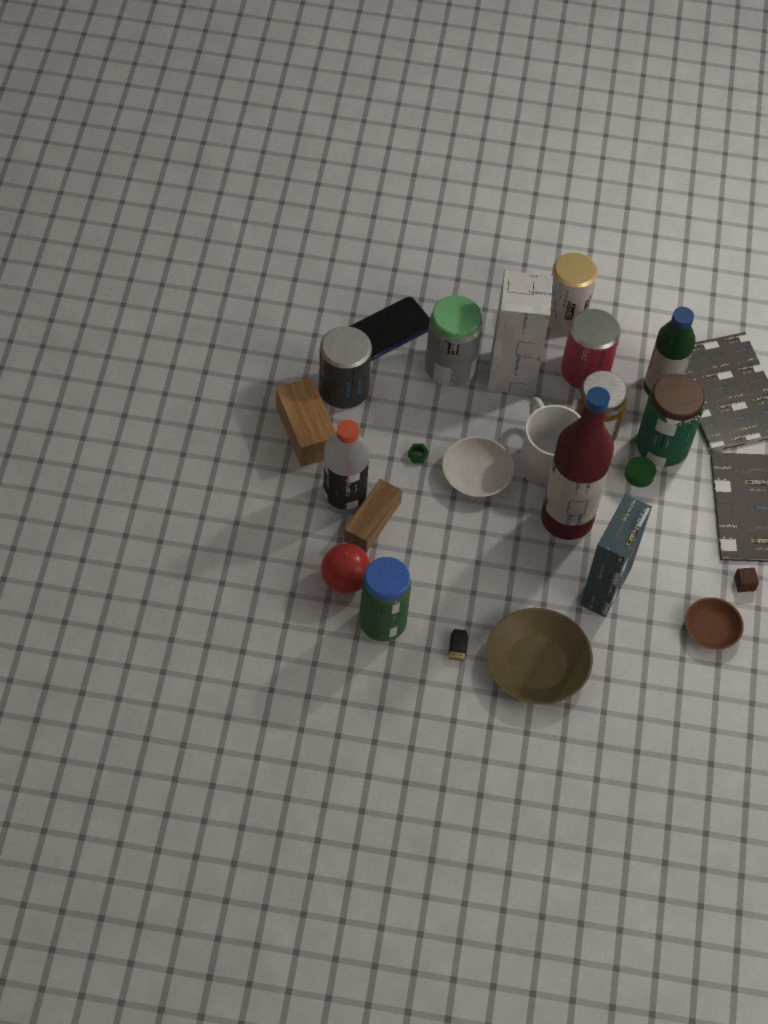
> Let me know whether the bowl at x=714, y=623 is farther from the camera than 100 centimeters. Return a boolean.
true
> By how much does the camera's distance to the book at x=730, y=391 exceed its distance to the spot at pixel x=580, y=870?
38 centimeters
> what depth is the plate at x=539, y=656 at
245 centimeters
